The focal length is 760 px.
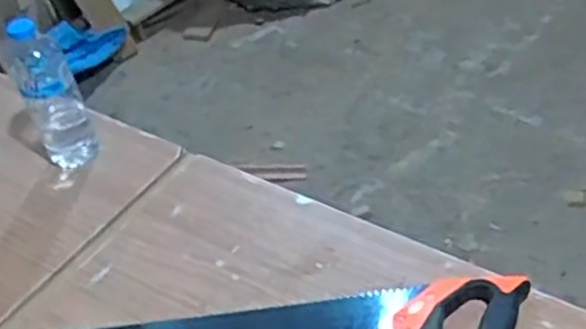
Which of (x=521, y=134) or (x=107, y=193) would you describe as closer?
(x=107, y=193)

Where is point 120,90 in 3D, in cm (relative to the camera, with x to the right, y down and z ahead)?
(-53.6, -23.6, 247.0)

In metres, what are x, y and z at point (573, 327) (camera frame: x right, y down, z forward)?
(0.292, 0.169, 0.780)

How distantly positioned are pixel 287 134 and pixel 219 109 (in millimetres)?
265

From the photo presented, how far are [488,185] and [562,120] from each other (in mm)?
360

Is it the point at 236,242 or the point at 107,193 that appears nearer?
the point at 236,242

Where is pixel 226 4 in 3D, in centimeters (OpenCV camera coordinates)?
(-23.7, -57.7, 276.6)

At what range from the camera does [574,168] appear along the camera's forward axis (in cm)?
199.7

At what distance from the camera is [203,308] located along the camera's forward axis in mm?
872

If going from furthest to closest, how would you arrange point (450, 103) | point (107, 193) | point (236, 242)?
point (450, 103) → point (107, 193) → point (236, 242)

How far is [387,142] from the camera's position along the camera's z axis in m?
2.170

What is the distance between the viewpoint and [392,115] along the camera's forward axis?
2220 millimetres

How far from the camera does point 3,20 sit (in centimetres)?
247.2

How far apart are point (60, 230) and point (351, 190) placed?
1.148 metres

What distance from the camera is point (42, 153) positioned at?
3.631 feet

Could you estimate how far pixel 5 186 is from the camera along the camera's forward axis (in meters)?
1.065

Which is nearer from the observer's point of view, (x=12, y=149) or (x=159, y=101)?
(x=12, y=149)

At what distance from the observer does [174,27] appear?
8.867ft

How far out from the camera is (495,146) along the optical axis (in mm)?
2071

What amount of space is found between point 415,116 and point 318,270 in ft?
4.512

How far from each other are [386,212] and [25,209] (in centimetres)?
107.3

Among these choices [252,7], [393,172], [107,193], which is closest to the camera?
[107,193]

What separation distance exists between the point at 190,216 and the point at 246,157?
1.276 metres
